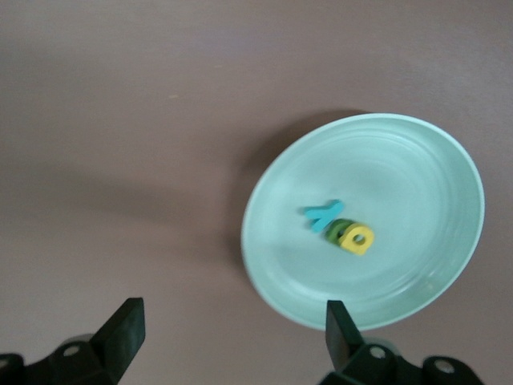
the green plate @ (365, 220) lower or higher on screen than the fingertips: higher
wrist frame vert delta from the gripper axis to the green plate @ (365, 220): 2.4 centimeters up
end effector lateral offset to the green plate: 10.6 centimeters to the right
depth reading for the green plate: 27.3 centimeters
